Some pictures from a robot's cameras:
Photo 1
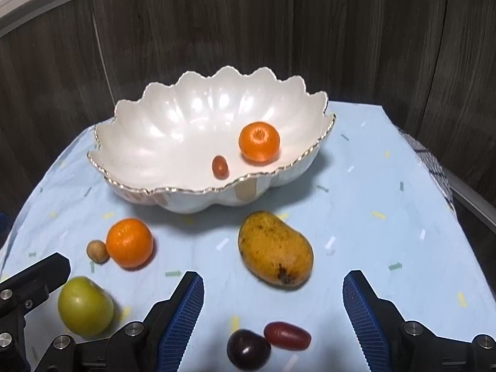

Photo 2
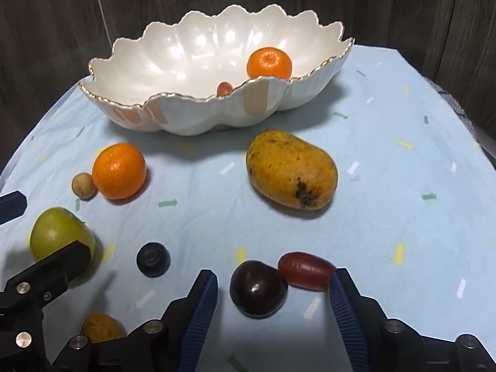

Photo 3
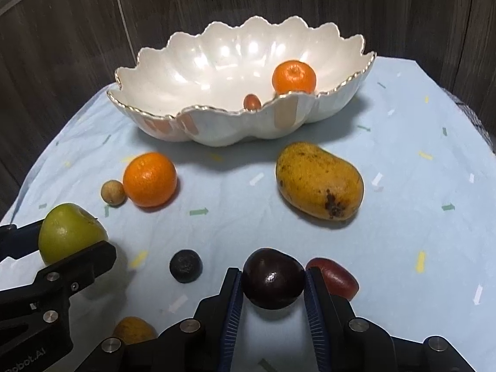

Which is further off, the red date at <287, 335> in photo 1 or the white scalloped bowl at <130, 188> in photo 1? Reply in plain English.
That's the white scalloped bowl.
